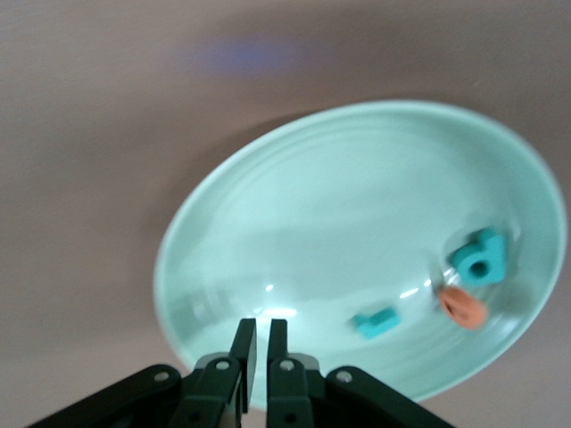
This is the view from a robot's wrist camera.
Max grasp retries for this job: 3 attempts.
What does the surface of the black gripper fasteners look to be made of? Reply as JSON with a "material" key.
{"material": "metal"}

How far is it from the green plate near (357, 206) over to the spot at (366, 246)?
1.0 inches

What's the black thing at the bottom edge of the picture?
It's the robot's two-fingered gripper.

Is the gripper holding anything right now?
No, it's empty.

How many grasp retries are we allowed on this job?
3 attempts

